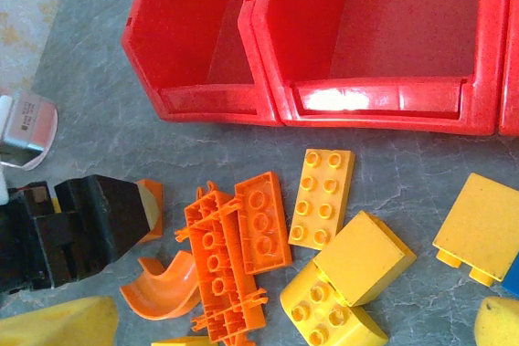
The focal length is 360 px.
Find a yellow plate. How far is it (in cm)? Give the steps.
Pixel: (322, 196)
Endpoints: (312, 248), (331, 151)
Size in the image = sqrt((331 - 312)^2 + (248 - 151)^2) = 99 px
True size ≈ 6.2 cm
Depth = focal length * true size / size in the image = 360 * 6.2 / 99 = 22.5 cm
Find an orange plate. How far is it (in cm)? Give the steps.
Pixel: (263, 220)
Endpoints: (254, 178), (270, 269)
Size in the image = sqrt((270 - 254)^2 + (269 - 178)^2) = 92 px
True size ≈ 6.3 cm
Depth = focal length * true size / size in the image = 360 * 6.3 / 92 = 24.7 cm
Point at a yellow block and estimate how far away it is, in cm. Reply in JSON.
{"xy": [364, 256], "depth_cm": 18.0}
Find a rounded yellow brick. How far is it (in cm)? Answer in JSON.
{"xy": [333, 319], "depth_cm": 19.1}
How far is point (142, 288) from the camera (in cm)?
27.8
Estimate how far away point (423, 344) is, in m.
0.185
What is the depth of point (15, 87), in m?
0.549
